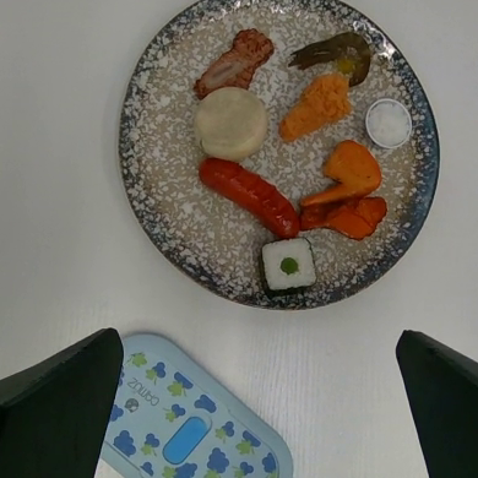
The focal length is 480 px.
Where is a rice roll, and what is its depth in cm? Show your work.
Position in the image: (287, 259)
Endpoints: (283, 241), (292, 292)
Size in pixels = √((292 − 283)² + (292 − 241)²) = 52 px
Actual size ≈ 4.1 cm
Depth = focal length × actual size / size in pixels = 480 × 4.1 / 52 = 37.8 cm
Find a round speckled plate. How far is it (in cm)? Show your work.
Position in the image: (200, 231)
Endpoints: (119, 147), (438, 147)
Size in pixels = 438 − 119 = 319 px
Actual size ≈ 27.1 cm
Depth = focal length × actual size / size in pixels = 480 × 27.1 / 319 = 40.8 cm
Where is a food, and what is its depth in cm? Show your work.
Position in the image: (235, 68)
Endpoints: (220, 56), (250, 82)
Size in pixels = √((250 − 220)² + (82 − 56)²) = 40 px
Actual size ≈ 3.2 cm
Depth = focal length × actual size / size in pixels = 480 × 3.2 / 40 = 38.4 cm
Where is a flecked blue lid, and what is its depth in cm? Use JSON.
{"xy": [182, 439], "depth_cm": 37.9}
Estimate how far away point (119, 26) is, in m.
0.395
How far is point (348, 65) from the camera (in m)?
0.415
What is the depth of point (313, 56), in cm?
40.7
